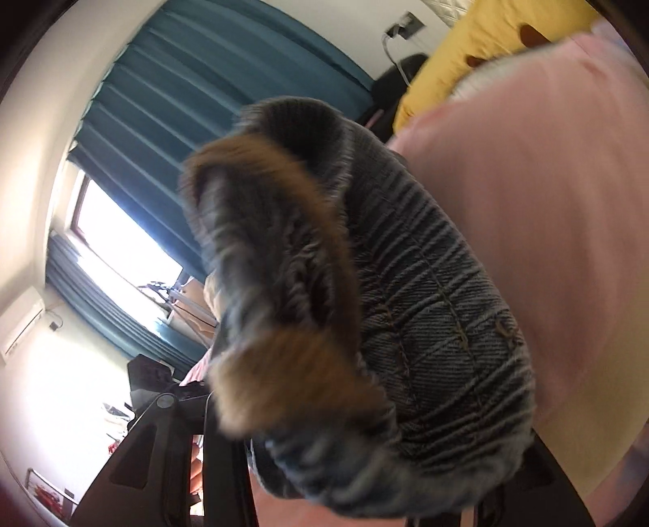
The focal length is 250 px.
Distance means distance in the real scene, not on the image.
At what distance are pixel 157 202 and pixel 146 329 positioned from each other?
105.9 cm

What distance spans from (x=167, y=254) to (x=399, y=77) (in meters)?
1.72

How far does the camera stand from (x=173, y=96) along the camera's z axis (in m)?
1.03

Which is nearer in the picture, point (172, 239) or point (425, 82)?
point (425, 82)

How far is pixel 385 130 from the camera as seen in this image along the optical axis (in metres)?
0.73

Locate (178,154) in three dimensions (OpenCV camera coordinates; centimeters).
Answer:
(-94.6, -74.0, 122.0)

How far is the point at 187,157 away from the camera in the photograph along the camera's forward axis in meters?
1.24

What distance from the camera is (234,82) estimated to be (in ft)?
3.56

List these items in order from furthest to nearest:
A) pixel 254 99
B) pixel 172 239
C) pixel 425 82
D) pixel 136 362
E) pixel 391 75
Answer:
pixel 172 239
pixel 254 99
pixel 391 75
pixel 425 82
pixel 136 362

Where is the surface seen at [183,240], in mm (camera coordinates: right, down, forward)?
(-972, -215, 1437)

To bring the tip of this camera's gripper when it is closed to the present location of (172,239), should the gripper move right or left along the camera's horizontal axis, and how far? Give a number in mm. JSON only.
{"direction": "left", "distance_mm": 1054}

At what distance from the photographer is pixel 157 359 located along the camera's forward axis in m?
1.76

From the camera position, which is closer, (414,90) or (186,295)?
(414,90)

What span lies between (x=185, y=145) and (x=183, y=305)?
1.05 m

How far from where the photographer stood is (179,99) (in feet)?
3.45

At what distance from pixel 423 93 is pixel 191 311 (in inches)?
66.53

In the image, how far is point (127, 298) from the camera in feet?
5.30

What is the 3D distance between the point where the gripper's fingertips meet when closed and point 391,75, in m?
1.26

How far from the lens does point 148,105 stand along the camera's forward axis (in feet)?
3.31

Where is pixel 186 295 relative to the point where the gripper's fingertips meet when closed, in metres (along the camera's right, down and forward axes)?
(-1.024, 0.126, 1.433)

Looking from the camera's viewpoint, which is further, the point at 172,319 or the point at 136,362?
the point at 172,319

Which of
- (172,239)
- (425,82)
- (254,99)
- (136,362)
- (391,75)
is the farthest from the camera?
(172,239)

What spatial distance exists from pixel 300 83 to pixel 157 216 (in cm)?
124.8

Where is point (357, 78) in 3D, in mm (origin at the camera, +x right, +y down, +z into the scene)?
(173, -1218, 1202)

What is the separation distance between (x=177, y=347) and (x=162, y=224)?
3.408 feet

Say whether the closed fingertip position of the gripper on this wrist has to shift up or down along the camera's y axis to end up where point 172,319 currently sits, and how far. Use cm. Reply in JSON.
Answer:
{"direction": "down", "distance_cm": 35.2}

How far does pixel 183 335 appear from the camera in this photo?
1846 millimetres
